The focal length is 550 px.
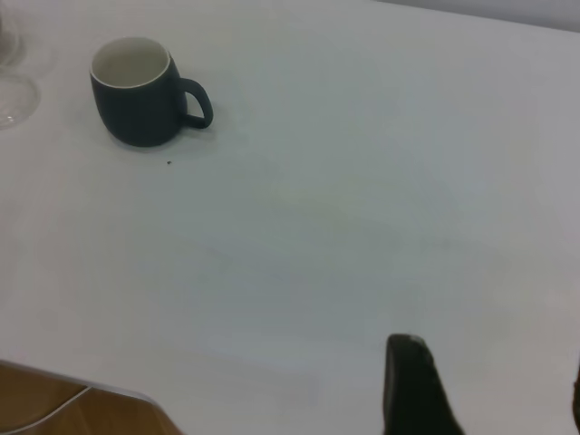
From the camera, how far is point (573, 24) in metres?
0.69

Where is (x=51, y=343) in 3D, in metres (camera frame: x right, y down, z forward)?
(-0.203, 0.105, 0.483)

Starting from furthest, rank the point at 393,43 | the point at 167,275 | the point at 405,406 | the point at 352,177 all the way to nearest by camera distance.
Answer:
the point at 393,43, the point at 352,177, the point at 167,275, the point at 405,406

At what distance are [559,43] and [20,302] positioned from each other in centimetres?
65.4

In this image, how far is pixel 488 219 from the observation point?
0.54 m

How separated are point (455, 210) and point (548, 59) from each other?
25.2 cm

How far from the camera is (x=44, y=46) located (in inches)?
26.93

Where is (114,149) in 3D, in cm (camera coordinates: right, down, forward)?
(-18.4, -7.8, 59.7)

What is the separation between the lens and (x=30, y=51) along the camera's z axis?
680 millimetres

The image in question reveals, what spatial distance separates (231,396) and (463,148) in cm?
34.5

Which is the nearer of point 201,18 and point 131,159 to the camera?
point 131,159

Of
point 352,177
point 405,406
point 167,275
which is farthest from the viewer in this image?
point 352,177

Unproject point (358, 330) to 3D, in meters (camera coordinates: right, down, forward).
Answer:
(0.064, 0.094, 0.481)

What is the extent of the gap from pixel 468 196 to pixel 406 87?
0.16 metres

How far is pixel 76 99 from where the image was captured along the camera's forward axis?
0.64 metres

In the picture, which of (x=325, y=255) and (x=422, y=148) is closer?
(x=325, y=255)

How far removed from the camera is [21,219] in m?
0.55

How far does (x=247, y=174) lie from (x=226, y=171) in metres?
0.02

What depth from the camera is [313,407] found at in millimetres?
448

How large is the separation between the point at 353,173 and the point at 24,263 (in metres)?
0.33

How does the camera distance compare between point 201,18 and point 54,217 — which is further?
point 201,18

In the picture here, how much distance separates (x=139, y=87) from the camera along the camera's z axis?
52.7cm

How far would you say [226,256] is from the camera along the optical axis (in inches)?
20.62
